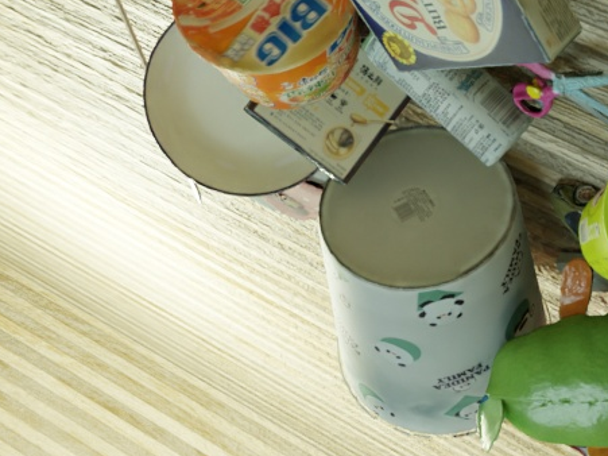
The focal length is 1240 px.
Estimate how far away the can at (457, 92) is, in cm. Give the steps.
Opposite edges: (368, 35), (505, 154)
True span ~ 14.9 cm
Span in the image = sqrt((505 - 368)**2 + (154 - 35)**2) = 181 px
Distance from the camera = focal length * true span / span in the image = 1240 * 14.9 / 181 = 102.1 cm
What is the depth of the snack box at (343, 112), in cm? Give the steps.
Opposite edges: (253, 118), (364, 36)
True span ~ 12.4 cm
Span in the image = sqrt((364 - 253)**2 + (118 - 36)**2) = 138 px
Distance from the camera = focal length * true span / span in the image = 1240 * 12.4 / 138 = 111.4 cm
